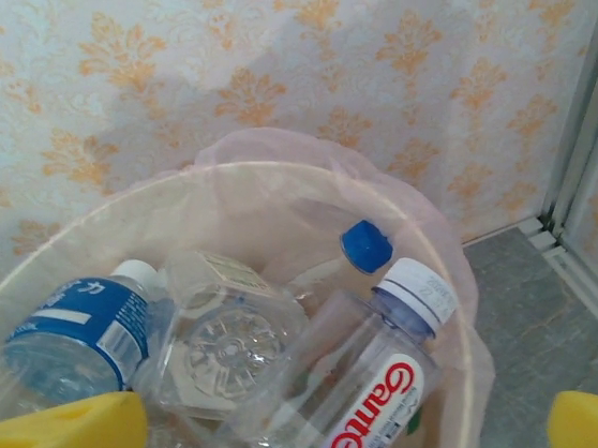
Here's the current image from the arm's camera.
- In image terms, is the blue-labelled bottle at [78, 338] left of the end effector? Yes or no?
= Yes
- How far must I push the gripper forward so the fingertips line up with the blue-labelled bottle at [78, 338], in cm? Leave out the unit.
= 10.0
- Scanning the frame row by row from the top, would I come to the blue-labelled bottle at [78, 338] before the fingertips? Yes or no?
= Yes
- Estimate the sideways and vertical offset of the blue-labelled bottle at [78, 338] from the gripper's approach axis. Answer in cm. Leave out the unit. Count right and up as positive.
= (-13.4, -5.6)
